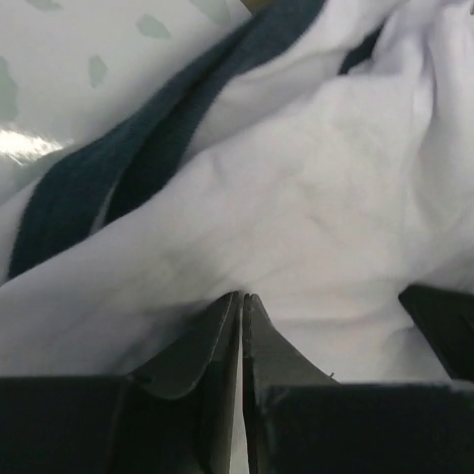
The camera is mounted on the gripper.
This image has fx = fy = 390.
* **remaining TCP advance to the cloth at 328,190:** 41 millimeters
* **sideways move to the cloth at 328,190:** 36 millimeters right
